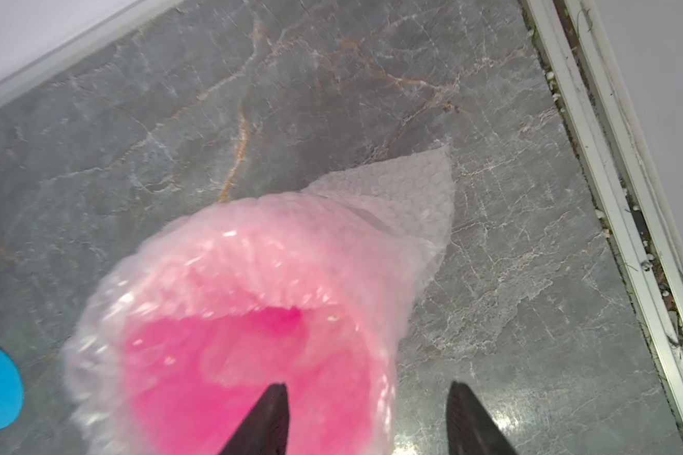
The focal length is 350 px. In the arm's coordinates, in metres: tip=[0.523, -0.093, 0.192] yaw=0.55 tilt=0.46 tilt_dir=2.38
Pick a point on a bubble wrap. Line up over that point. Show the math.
Bubble wrap: at (273, 287)
Where the gripper would land: (369, 393)
Error right in the image ~ -0.029 m
Error up in the image ~ 0.027 m
Image right, in the arm's axes = (cos(yaw), sin(yaw)) = (cos(0.55), sin(0.55)) = (0.853, 0.523)
Image up, in the arm's axes = (-sin(yaw), cos(yaw)) = (-0.523, 0.853)
Move = error right * image right + error up * image up = -0.029 * (0.853, 0.523) + 0.027 * (-0.523, 0.853) = (-0.039, 0.008) m
Goal = tip + move = (0.523, -0.093) + (-0.039, 0.008) = (0.484, -0.085) m
Length of the move = sqrt((-0.039)**2 + 0.008**2) = 0.040 m
Lined up to begin with (within 0.02 m)? 0.040 >= 0.02, so no
